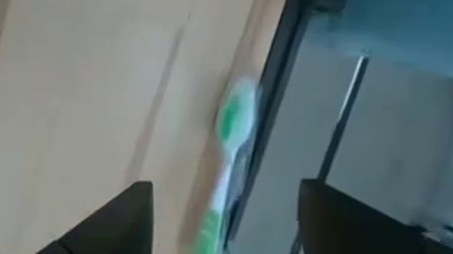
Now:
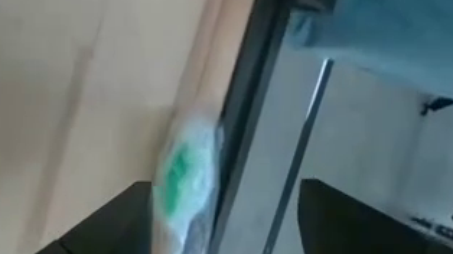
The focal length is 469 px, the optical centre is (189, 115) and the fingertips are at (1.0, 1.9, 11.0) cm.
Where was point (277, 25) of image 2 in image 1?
[301, 22]
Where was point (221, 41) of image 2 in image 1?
[262, 29]
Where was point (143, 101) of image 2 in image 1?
[210, 67]
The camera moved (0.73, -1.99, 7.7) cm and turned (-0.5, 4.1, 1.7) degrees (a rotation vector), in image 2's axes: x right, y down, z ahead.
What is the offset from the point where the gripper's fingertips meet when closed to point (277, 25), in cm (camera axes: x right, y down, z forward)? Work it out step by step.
Same point in image 1: (301, 22)
Lens distortion: small, but the point shifts too little to triangulate reliably
Depth by eye ≈ 16.0 cm
Right of the camera = (x - centre x) * depth / focal length = (277 - 189) * 16.0 / 469 = 3.0 cm
Down from the camera = (y - centre y) * depth / focal length = (25 - 115) * 16.0 / 469 = -3.1 cm
From the fingertips = (right, down, depth) - fingertips = (3.0, -3.1, 16.0) - (1.0, 1.9, 11.0) = (2.0, -5.0, 5.0) cm
If I closed now, would that point be between the fingertips? no
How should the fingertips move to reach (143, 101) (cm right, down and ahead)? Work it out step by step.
Same point in image 1: (210, 67)
Lens distortion: small
Without the rotation = (210, 67) rotated by (0.5, -4.1, -1.7) degrees = (175, 63)
Disparity in y = 63 - 101 = -38 px
Pixels from centre = 63 - 115 = -52 px
Depth = (focal length * move down - pixels from centre * move ahead) / disparity = (469 * (-1.99) - (-52) * 7.7) / (-38) = (-933.31 - (-400.4)) / (-38) = -532.91 / (-38) = 14.0 cm
Right of the camera = (x - centre x) * depth / focal length = (143 - 189) * 14.0 / 469 = -1.4 cm
Down from the camera = (y - centre y) * depth / focal length = (101 - 115) * 14.0 / 469 = -0.4 cm
From the fingertips = (right, down, depth) - fingertips = (-1.4, -0.4, 14.0) - (1.0, 1.9, 11.0) = (-2.4, -2.3, 3.0) cm
If I closed now, would that point be between the fingertips? no
